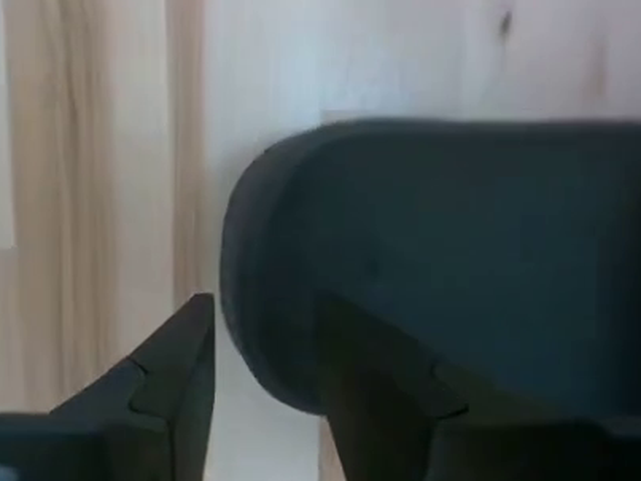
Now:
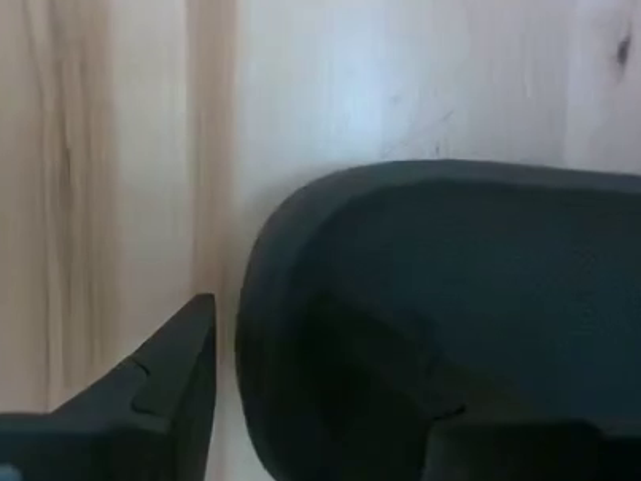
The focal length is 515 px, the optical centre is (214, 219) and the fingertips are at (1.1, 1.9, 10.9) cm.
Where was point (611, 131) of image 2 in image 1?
[498, 89]
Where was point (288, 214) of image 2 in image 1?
[259, 175]
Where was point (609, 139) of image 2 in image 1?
[497, 96]
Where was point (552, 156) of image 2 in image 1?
[453, 111]
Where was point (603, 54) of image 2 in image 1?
[489, 29]
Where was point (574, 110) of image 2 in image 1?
[468, 74]
